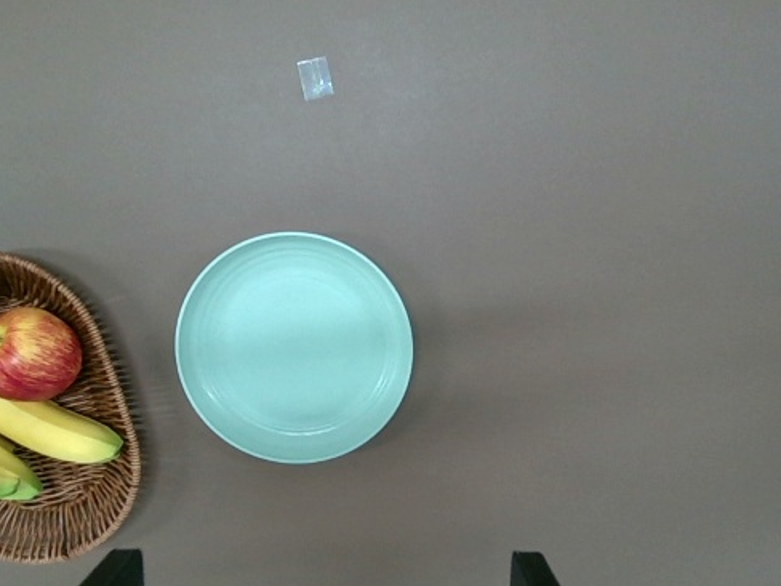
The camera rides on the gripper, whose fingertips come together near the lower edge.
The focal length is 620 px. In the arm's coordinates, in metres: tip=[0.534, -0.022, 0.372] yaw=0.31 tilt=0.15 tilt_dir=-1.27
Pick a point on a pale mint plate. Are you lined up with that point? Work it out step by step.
Pale mint plate: at (293, 338)
Spot straight below the gripper: (356, 300)
Gap right in the image ≈ -0.055 m
Gap up in the image ≈ -0.033 m
Image right, in the arm's axes = (cos(yaw), sin(yaw)) = (cos(0.31), sin(0.31)) = (0.952, 0.305)
Image up, in the arm's axes = (-sin(yaw), cos(yaw)) = (-0.305, 0.952)
Move = gap right × image right + gap up × image up = -0.055 × (0.952, 0.305) + (-0.033) × (-0.305, 0.952) = (-0.042, -0.048) m
Target = tip + move = (0.534, -0.022) + (-0.042, -0.048) = (0.492, -0.070) m
Distance to move = √((-0.042)² + (-0.048)²) = 0.064 m
Lined up (within 0.02 m)? 0.064 ≥ 0.02, so no
